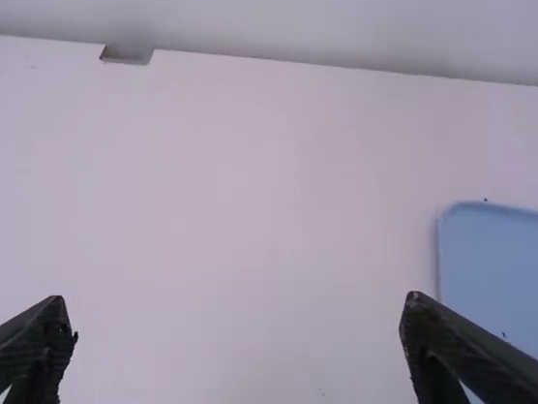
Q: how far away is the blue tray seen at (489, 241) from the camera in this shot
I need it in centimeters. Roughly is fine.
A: Approximately 34 cm
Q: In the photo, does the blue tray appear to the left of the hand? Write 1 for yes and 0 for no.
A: 0
